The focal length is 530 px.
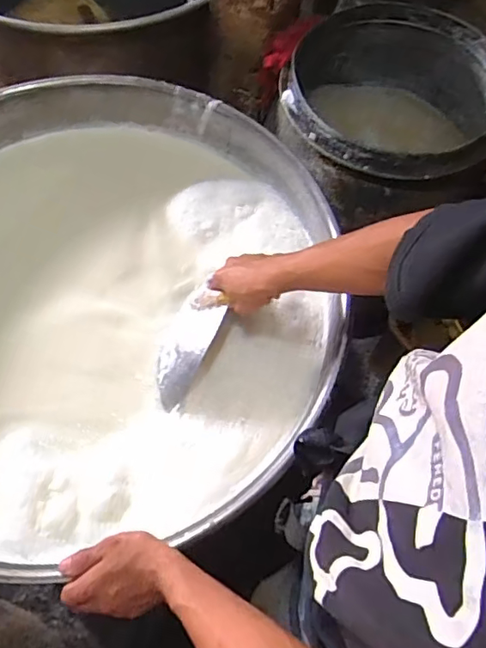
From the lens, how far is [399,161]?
0.907 metres

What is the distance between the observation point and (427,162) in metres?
0.916

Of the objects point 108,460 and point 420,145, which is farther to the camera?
point 420,145

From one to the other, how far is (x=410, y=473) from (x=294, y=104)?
76.5 cm

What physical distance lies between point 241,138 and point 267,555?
65.4 centimetres

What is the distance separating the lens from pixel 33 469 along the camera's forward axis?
0.746m

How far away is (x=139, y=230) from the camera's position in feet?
3.028

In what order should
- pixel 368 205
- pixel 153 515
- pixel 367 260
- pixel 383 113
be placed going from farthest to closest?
1. pixel 383 113
2. pixel 368 205
3. pixel 153 515
4. pixel 367 260

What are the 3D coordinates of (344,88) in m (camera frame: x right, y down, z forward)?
(0.244, -0.566, 1.248)

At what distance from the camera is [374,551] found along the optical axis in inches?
15.10

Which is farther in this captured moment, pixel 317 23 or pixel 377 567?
pixel 317 23

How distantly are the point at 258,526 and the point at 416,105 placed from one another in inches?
40.17

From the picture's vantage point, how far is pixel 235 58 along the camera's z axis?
1071mm

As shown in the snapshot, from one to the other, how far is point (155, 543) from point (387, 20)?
1082 mm

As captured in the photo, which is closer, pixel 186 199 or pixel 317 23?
pixel 186 199

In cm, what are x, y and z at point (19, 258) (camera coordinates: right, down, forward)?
(-41.1, -12.1, 93.8)

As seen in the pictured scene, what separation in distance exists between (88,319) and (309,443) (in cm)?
43.1

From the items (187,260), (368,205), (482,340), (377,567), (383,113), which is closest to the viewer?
(482,340)

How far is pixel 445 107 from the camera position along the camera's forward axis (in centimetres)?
125.4

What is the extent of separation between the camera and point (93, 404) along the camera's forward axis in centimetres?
78.5

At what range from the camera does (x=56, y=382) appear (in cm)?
79.2

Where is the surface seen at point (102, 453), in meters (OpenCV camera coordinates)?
(-0.198, 0.179, 0.755)

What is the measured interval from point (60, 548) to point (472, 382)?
57.9cm
